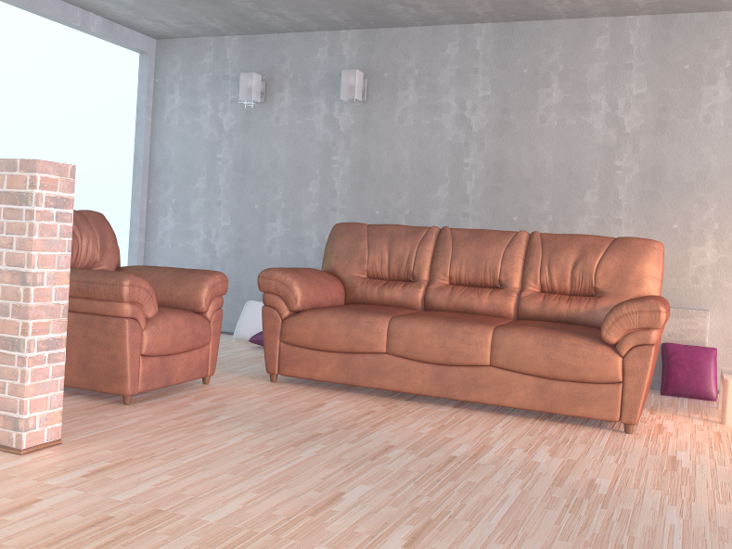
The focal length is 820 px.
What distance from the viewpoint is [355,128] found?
20.8 feet

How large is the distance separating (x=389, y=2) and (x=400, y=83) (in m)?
0.77

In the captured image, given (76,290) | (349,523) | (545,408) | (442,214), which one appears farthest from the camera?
(442,214)

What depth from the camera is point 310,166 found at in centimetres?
649

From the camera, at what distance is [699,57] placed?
5.46 m

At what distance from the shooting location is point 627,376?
3.98 m

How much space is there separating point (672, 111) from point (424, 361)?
259cm

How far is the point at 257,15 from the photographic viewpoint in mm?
6059

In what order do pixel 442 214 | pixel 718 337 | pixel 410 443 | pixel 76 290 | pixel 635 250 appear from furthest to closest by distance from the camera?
pixel 442 214
pixel 718 337
pixel 635 250
pixel 76 290
pixel 410 443

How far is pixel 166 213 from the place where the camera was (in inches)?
275

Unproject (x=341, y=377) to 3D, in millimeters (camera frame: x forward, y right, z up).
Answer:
(4518, -134, -566)

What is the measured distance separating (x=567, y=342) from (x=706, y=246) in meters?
1.93

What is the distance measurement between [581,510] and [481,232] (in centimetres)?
253

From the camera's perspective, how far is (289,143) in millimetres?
6552

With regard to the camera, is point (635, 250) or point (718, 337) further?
point (718, 337)

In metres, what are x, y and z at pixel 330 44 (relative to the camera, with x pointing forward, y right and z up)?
(6.41, -0.28, 1.80)

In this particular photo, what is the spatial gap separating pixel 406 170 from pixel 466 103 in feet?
2.14

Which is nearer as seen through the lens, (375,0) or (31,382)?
(31,382)

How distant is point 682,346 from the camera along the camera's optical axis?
5.31 metres

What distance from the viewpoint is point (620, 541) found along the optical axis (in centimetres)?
249

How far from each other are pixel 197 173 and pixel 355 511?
4.79m

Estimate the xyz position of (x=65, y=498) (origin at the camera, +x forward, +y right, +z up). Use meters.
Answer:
(2.48, -0.92, -0.68)
